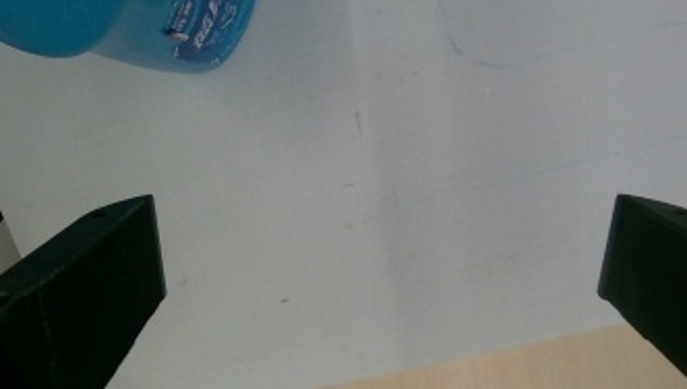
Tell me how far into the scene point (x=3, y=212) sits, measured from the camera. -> About 0.285 m
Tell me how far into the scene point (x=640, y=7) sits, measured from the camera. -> About 0.266 m
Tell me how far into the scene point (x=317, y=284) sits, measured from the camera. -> About 0.306 m
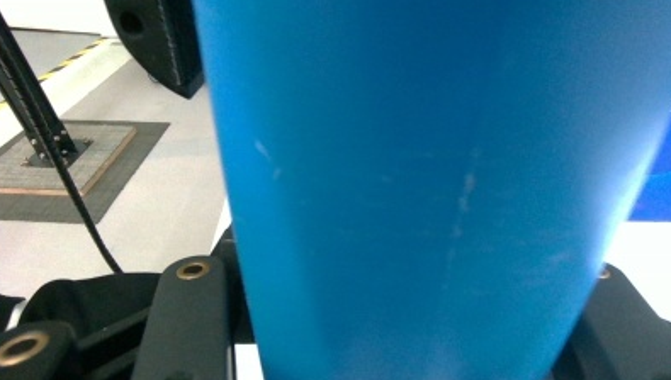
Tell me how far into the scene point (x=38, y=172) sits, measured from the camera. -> About 1.430 m
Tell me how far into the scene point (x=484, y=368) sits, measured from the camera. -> About 0.061 m
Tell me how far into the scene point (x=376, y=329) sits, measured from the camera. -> About 0.055 m
